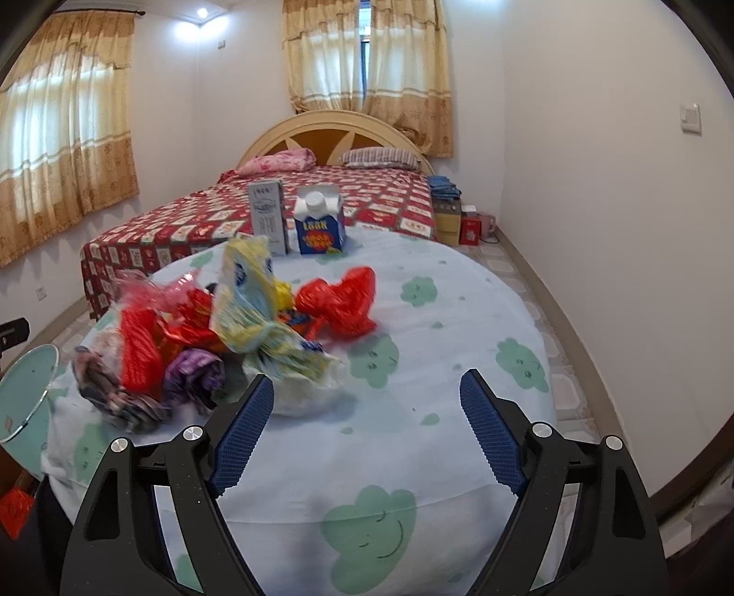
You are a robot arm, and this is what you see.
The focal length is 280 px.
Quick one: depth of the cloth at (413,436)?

Its depth is about 6.7in.

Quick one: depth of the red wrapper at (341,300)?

Its depth is about 9.8in.

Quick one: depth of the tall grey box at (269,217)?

Its depth is about 17.1in.

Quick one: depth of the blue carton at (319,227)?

Its depth is about 17.3in.

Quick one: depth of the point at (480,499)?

Its depth is about 4.7in.

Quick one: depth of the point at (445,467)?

Its depth is about 5.7in.

